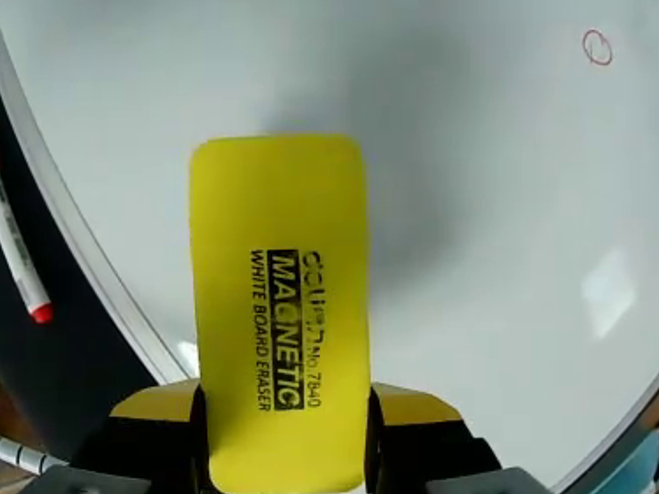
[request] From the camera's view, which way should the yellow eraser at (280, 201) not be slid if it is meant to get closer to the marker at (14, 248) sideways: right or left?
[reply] Right
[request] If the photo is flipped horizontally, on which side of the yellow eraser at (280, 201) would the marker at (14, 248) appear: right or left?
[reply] Right
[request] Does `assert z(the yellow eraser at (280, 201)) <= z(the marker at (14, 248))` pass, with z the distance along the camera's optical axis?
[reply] Yes
